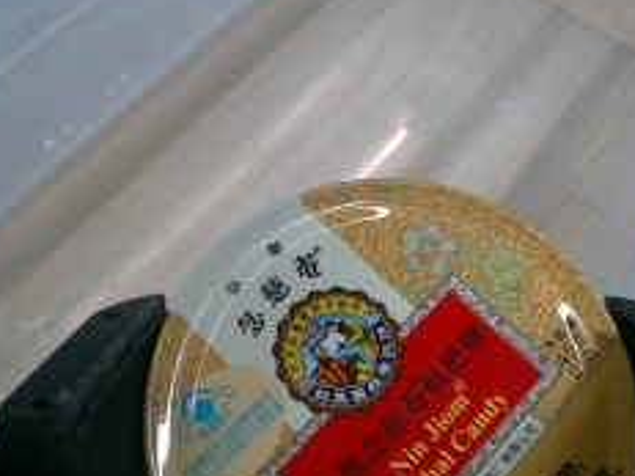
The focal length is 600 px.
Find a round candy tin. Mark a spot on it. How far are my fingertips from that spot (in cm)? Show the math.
Where the fingertips would meet: at (380, 334), depth ≈ 11.4 cm
Round candy tin: at (391, 411), depth ≈ 7.9 cm
Ahead = object depth - fingertip depth = 7.9 - 11.4 = -3.5 cm
Right of the fingertips ≈ -0.1 cm
Down from the fingertips ≈ 0.8 cm
Distance = √(ahead² + right² + down²) = √((-3.5)² + (-0.1)² + 0.8²) = 3.6 cm
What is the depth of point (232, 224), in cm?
25.2
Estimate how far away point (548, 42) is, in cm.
29.7
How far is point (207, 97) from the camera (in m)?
0.28
